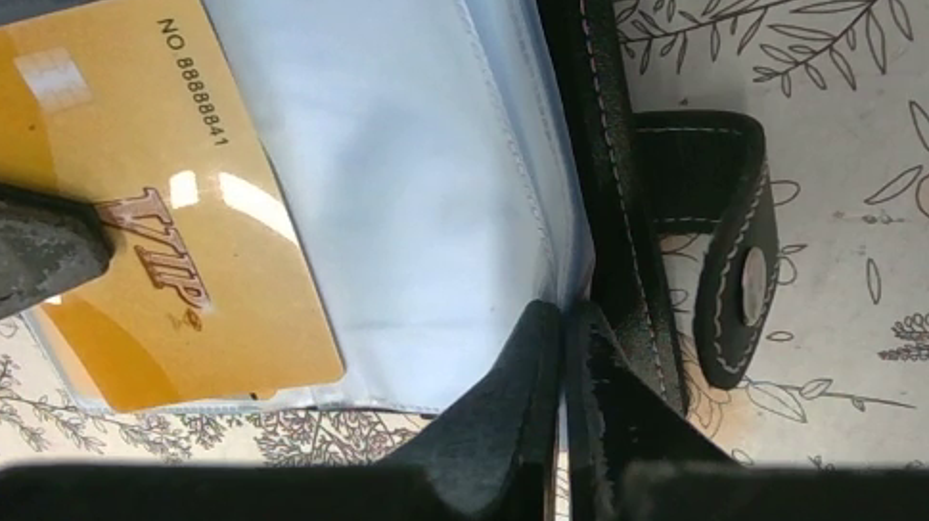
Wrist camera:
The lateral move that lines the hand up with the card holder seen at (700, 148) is 21 mm right.
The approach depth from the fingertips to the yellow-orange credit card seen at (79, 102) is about 27 mm.
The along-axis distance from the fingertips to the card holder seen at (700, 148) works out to 9 mm.
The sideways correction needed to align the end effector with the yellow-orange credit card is 86 mm left.
